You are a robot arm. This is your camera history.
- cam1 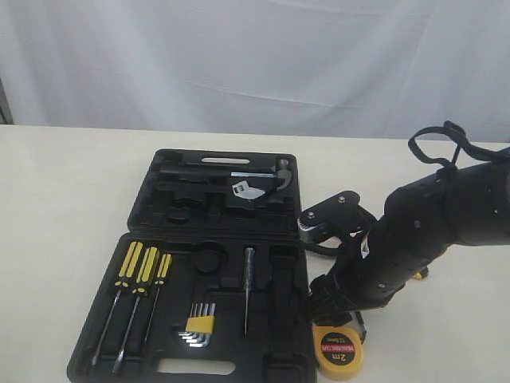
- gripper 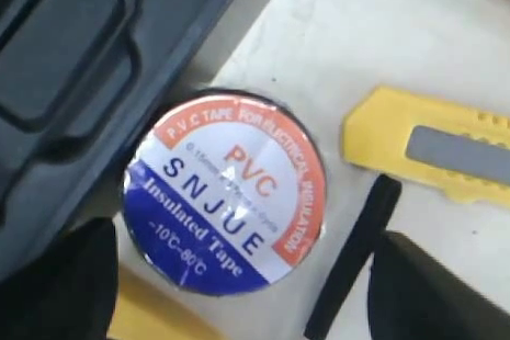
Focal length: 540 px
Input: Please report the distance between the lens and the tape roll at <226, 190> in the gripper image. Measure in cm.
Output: About 13 cm from the camera.
